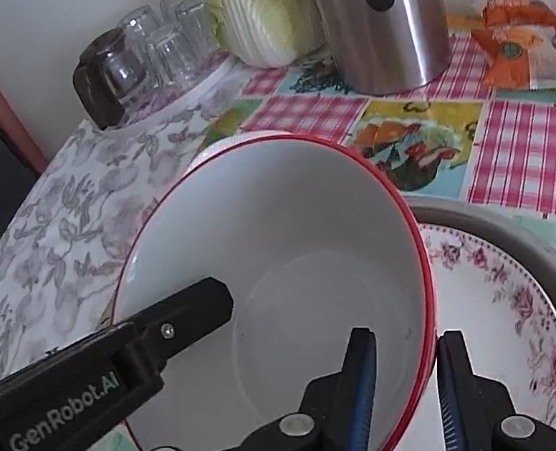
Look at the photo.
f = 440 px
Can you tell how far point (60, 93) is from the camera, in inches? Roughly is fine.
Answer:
The depth is 44 inches.
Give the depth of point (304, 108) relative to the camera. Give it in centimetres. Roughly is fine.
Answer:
45 centimetres.
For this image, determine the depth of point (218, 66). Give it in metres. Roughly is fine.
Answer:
Point (218, 66) sits about 0.56 metres away.
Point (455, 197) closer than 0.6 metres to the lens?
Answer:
Yes.
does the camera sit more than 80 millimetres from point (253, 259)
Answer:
Yes.
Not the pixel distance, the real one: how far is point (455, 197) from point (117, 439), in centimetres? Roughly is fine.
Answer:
They're about 33 centimetres apart.
